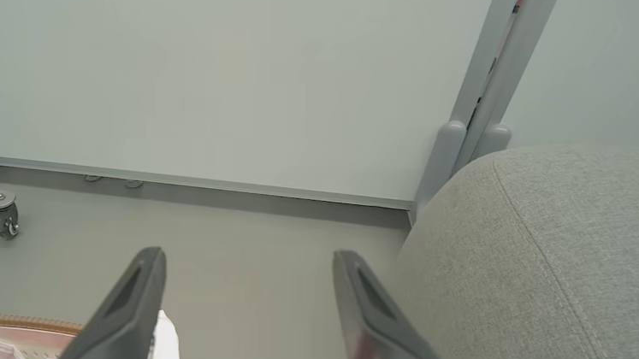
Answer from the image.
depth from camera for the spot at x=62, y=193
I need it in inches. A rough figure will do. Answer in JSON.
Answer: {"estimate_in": 31}
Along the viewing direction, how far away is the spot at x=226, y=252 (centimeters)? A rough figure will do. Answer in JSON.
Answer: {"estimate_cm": 72}
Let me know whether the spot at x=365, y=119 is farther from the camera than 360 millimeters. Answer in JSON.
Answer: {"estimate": true}
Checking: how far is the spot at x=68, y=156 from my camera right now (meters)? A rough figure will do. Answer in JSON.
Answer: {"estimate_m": 0.73}
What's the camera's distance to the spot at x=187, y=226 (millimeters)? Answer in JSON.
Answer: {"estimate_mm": 761}
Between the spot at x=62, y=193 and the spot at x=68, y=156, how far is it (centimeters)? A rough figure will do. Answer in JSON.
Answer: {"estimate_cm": 10}
